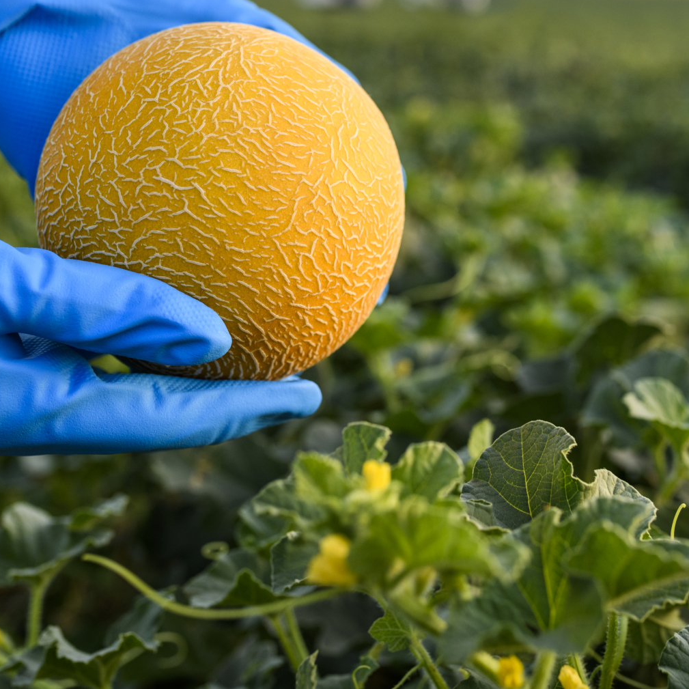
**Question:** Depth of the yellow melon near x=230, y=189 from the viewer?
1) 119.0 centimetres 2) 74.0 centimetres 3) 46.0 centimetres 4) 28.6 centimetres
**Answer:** 3

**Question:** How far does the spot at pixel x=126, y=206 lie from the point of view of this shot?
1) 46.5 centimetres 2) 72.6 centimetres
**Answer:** 1

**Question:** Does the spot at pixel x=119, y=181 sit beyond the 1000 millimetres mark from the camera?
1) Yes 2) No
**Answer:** 2

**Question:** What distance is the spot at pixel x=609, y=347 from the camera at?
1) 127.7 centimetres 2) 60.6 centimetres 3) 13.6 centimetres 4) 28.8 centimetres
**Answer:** 2

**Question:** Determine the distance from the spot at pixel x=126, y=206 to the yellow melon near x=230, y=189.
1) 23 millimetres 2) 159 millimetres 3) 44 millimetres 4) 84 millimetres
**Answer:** 3

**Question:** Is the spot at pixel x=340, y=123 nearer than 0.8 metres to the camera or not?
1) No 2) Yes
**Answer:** 2

